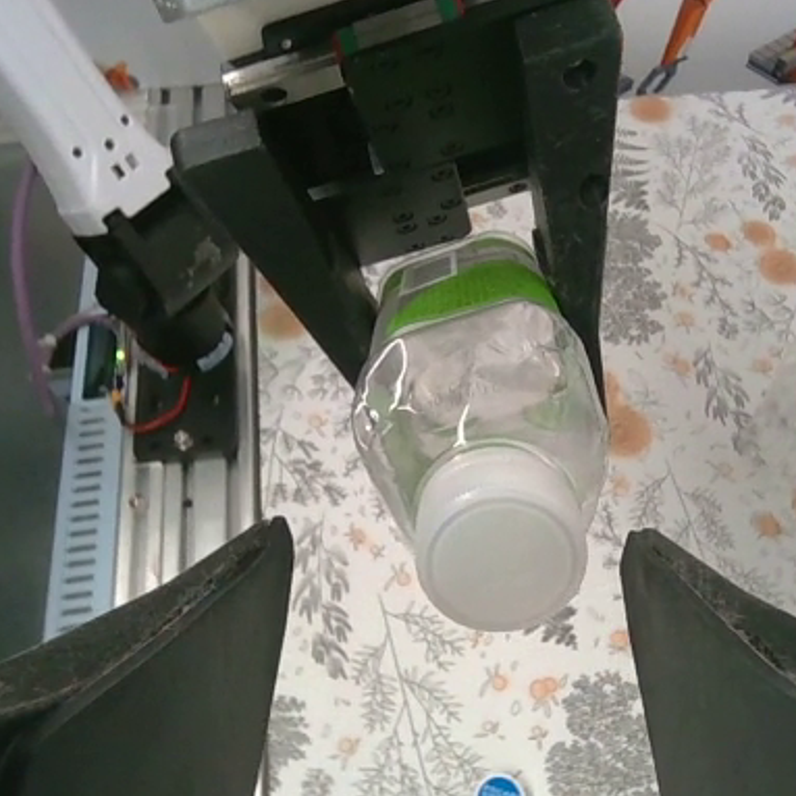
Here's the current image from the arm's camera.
Suppose you drive the end effector forward by 9 centimeters. Would you still come up short of the blue cap at pixel (499,790)? Yes or no?

No.

How distant is the white cap at pixel (503,553) from the gripper fingertips, in cm? Tell me briefly.

0.9 centimeters in a straight line.

In order to align with the blue cap at pixel (499,790), should the arm translate left or right? Tell me briefly.

Pretty sure it's right.

